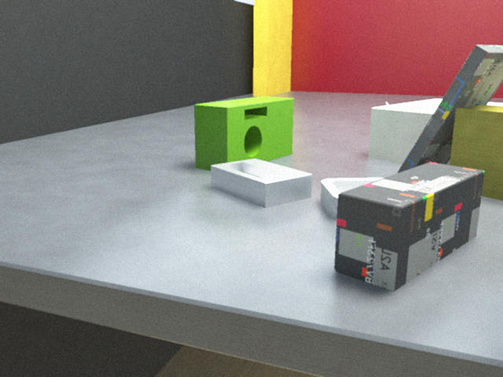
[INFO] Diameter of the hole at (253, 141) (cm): 3.7
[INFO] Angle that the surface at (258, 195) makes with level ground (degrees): 90
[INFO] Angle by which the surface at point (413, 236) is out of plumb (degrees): 0
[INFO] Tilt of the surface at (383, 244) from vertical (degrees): 0
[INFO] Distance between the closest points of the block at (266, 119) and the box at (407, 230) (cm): 23.4
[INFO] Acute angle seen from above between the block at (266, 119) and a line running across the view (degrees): 55
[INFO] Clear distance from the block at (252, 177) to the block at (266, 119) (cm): 3.8
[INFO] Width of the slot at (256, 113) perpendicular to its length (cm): 1.2
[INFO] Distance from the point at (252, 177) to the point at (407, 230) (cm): 19.3
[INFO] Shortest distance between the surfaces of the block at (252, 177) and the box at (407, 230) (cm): 11.0
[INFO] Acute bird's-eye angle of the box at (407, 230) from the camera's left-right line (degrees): 46
